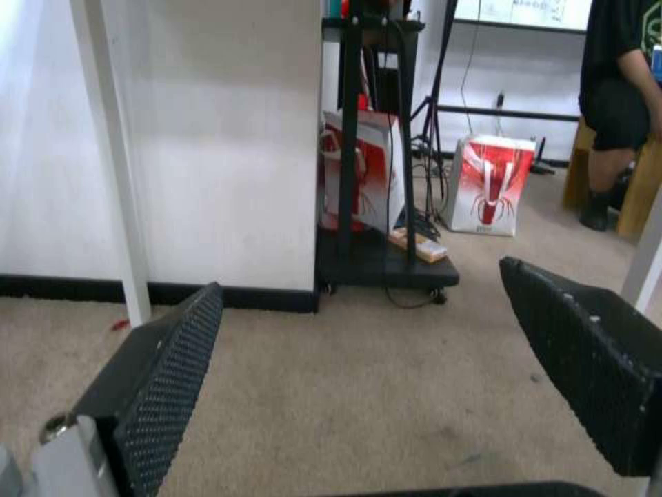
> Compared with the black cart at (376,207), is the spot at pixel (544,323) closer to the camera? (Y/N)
Y
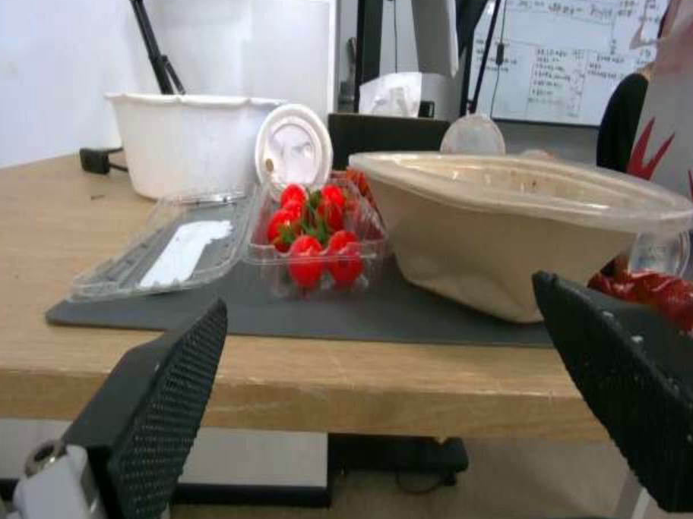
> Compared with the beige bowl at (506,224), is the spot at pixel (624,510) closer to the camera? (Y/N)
N
